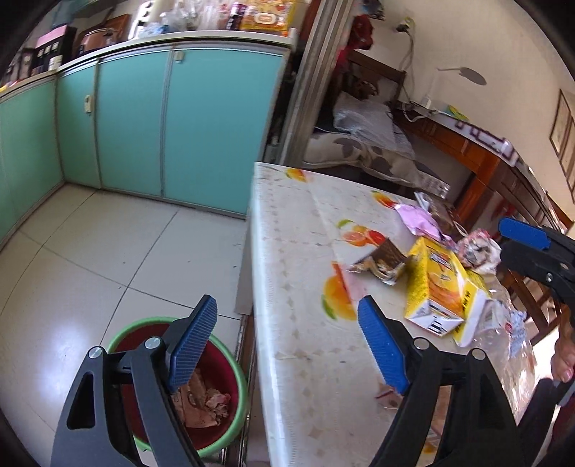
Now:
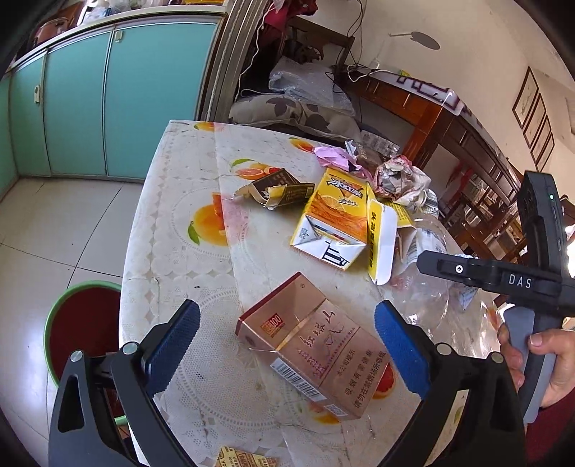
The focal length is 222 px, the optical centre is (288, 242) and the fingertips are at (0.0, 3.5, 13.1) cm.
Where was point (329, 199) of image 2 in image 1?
[434, 276]
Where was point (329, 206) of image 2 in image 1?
[436, 285]
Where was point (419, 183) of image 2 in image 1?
[495, 256]
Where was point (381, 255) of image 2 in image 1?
[468, 325]
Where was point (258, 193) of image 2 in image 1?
[375, 267]
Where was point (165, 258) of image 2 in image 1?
[309, 335]
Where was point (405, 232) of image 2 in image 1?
[486, 304]
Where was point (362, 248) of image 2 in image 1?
[460, 322]
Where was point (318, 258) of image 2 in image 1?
[424, 327]
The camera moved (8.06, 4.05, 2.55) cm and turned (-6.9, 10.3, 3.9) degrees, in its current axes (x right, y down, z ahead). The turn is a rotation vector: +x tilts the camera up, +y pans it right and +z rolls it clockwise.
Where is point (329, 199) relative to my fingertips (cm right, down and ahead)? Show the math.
Match in image 1: (434, 276)
Lens distortion: too large to triangulate
Depth: about 19.7 cm
Right of the camera = (x - centre x) * depth / focal length = (329 - 288) * 19.7 / 222 = 3.6 cm
Down from the camera = (y - centre y) * depth / focal length = (199 - 242) * 19.7 / 222 = -3.8 cm
From the fingertips = (right, down, depth) - fingertips = (3.6, -3.8, 19.7) - (0.0, 3.5, 13.1) = (3.6, -7.3, 6.6) cm
Is that point where the fingertips would close? no
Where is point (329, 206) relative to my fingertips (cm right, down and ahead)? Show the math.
Match in image 1: (436, 285)
Lens distortion: too large to triangulate
Depth: about 18.8 cm
Right of the camera = (x - centre x) * depth / focal length = (329 - 288) * 18.8 / 222 = 3.5 cm
Down from the camera = (y - centre y) * depth / focal length = (206 - 242) * 18.8 / 222 = -3.0 cm
From the fingertips = (right, down, depth) - fingertips = (3.5, -3.0, 18.8) - (0.0, 3.5, 13.1) = (3.5, -6.5, 5.7) cm
Is that point where the fingertips would close? no
